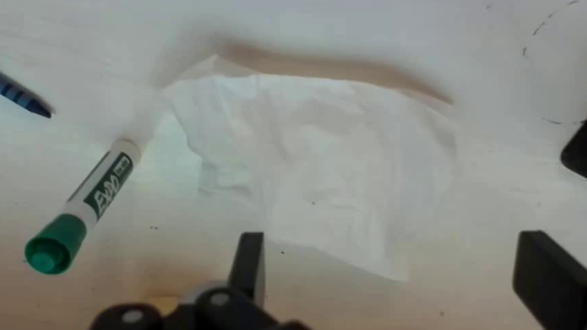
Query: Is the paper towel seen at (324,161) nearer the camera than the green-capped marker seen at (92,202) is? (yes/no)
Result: No.
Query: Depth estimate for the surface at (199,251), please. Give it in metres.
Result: 0.353
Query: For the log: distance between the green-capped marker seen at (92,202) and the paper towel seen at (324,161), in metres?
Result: 0.147
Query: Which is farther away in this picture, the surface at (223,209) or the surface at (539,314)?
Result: surface at (223,209)
